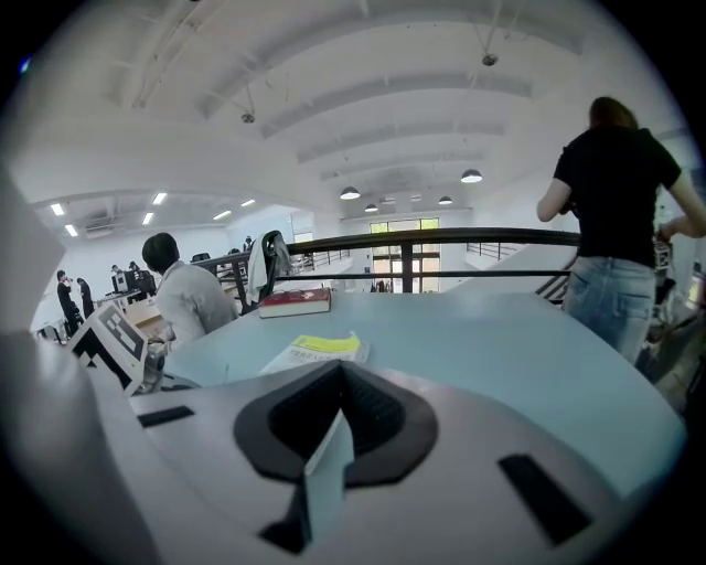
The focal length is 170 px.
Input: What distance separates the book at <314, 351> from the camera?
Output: Approximately 0.35 m
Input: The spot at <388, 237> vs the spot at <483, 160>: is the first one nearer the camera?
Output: Yes
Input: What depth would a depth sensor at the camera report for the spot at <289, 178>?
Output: Approximately 3.87 m
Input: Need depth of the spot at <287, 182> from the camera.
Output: Approximately 3.84 m
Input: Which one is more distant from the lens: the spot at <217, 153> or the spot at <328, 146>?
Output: The spot at <328, 146>
